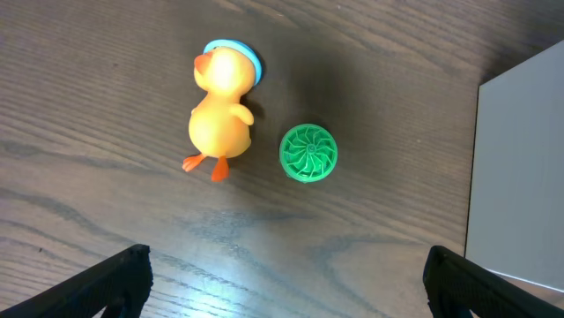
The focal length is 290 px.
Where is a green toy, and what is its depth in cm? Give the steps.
Pixel: (308, 146)
Edges: (279, 153), (337, 153)
Size in the image = 337 - 279 = 58 px
Actual size ~ 5.1 cm
Distance = focal length * actual size / size in the image = 290 * 5.1 / 58 = 25.5 cm
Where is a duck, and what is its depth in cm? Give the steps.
Pixel: (227, 69)
Edges: (215, 181), (230, 40)
Size in the image = sqrt((230 - 215)**2 + (181 - 40)**2) = 142 px
Actual size ~ 12.0 cm
Distance = focal length * actual size / size in the image = 290 * 12.0 / 142 = 24.5 cm
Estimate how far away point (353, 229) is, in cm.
27.0
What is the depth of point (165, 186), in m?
0.26
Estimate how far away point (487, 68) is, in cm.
31.2
